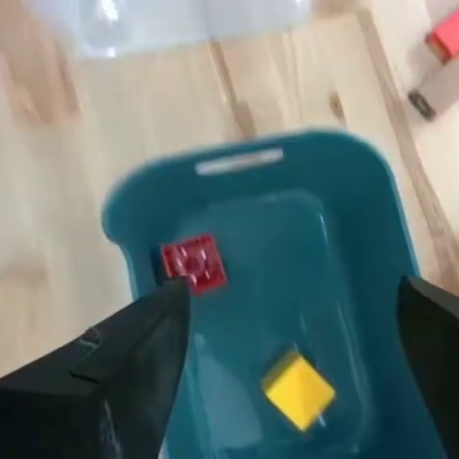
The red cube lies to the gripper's left.
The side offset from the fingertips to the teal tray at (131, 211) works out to 3.1 inches left.
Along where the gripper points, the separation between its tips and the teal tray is 4.2 inches.
